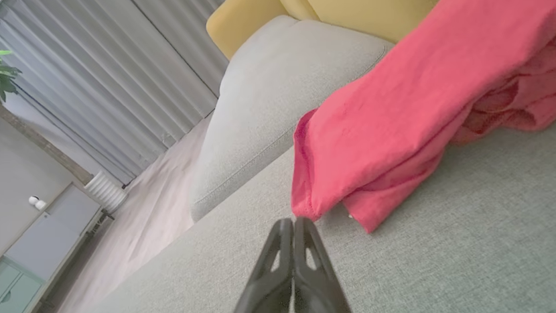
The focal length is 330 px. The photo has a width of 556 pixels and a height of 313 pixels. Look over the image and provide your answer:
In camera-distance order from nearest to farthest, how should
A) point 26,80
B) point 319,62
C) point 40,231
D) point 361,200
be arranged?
point 361,200
point 319,62
point 40,231
point 26,80

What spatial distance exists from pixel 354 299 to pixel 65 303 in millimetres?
2627

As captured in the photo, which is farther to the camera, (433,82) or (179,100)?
(179,100)

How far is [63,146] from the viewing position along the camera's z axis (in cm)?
378.7

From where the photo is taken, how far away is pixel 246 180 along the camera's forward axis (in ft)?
2.231

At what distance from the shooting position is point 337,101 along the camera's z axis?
284 mm

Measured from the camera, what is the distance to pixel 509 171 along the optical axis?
0.620 ft

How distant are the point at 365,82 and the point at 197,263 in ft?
0.831

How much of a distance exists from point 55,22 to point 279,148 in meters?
3.908

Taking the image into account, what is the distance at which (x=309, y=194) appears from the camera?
258 mm

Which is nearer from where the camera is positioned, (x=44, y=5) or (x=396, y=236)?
(x=396, y=236)

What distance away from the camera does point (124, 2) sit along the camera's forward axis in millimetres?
3553

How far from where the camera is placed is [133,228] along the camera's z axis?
2.420 meters

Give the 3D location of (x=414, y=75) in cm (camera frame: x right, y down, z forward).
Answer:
(8.8, -5.2, 21.7)

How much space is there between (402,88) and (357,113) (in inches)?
1.59

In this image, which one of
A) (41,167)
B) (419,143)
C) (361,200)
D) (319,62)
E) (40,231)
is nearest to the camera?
(419,143)

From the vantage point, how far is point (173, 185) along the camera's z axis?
99.75 inches

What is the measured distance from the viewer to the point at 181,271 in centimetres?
36.7

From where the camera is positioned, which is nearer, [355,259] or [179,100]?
[355,259]

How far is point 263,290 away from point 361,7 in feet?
2.722

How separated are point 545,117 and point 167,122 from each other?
13.637 feet

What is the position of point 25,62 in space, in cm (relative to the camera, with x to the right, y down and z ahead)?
(-267.4, -98.8, 366.7)

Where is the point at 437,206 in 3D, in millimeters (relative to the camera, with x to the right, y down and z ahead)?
(100, 31, 202)
